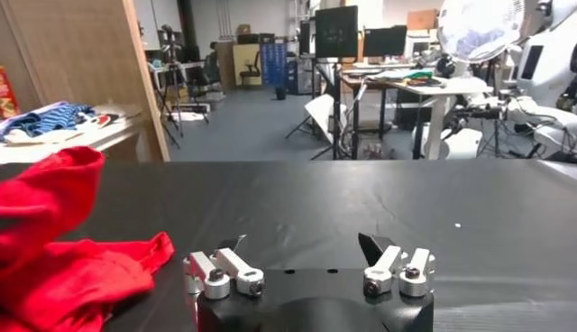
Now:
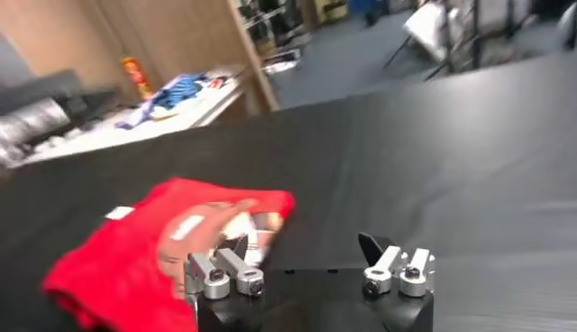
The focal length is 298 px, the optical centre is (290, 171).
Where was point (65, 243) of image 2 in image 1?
out of view
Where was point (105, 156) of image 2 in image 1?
out of view
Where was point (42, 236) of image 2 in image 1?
out of view
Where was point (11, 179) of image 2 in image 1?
out of view
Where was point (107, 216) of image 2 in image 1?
out of view
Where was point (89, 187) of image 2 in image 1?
out of view
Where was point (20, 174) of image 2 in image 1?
out of view
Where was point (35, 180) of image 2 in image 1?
out of view
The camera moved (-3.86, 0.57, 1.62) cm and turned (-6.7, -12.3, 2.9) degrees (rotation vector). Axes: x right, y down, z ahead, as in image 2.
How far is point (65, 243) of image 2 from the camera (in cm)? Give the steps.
In image 1: out of view, so can't triangulate
Depth by eye ≈ 42.9 cm
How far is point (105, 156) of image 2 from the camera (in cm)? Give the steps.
In image 1: out of view, so can't triangulate
Depth by eye ≈ 72.3 cm
